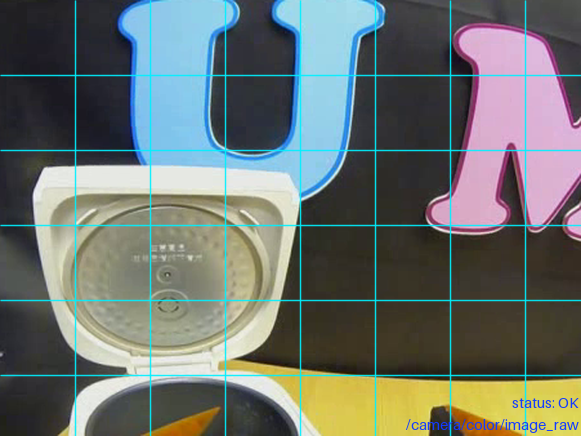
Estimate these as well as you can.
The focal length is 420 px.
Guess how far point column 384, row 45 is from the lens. 435 mm.
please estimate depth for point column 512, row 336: 593 mm.
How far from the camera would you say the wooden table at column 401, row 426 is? 563 mm.
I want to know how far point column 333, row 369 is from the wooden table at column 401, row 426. 168 mm.
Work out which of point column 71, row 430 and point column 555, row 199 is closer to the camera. Point column 71, row 430.
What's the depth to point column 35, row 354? 668 mm.
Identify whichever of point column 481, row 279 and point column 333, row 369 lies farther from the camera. Point column 333, row 369.
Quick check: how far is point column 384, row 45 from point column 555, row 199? 317 mm.
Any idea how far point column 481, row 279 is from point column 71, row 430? 561 mm.
